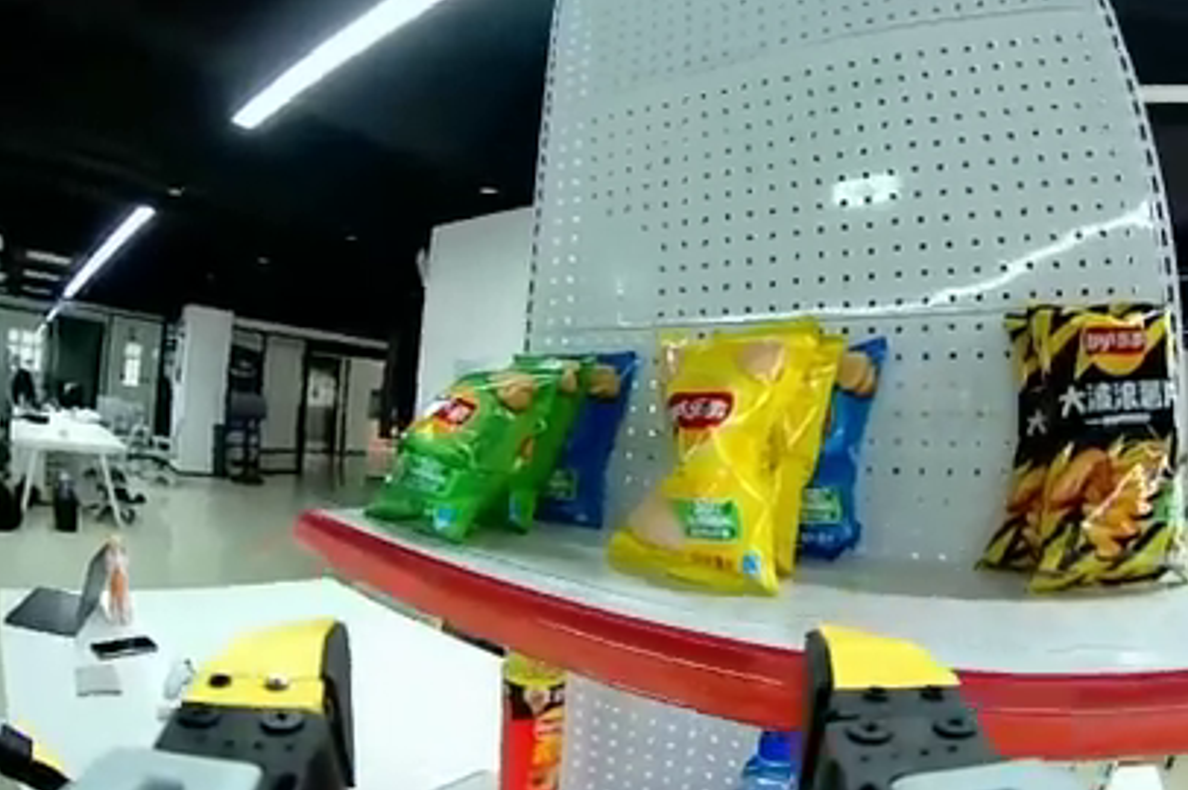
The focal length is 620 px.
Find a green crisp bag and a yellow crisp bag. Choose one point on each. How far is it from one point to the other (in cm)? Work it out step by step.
Green crisp bag: at (460, 452), depth ≈ 49.6 cm
Yellow crisp bag: at (703, 531), depth ≈ 35.7 cm
Offset across the image ≈ 17.5 cm
Depth offset = 49.6 - 35.7 = 13.9 cm
Straight-line distance = sqrt(offset across the image^2 + depth offset^2) = sqrt(17.5^2 + 13.9^2) = 22.3 cm
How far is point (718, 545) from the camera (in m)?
0.353
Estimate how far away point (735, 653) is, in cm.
24.8
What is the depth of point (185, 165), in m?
3.331
